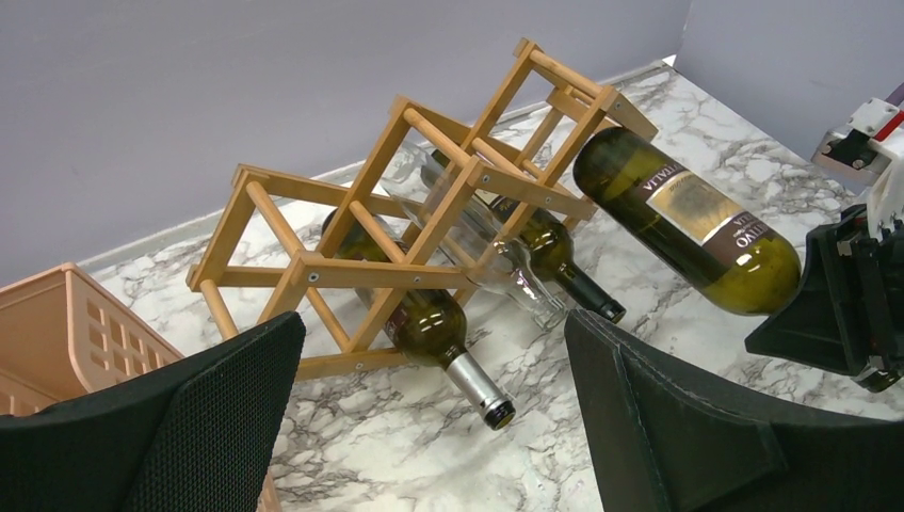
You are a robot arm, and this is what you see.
Can you tell me if the wine bottle at x=736, y=260 is right or left of the wine rack at x=503, y=173 in this shot? -> Right.
Does the wine bottle at x=736, y=260 need to move down or up in the image so that it reaches the wine rack at x=503, y=173? -> Up.
if the gripper shifts left, is it moving toward the dark green bottle at x=544, y=235? -> Nope.
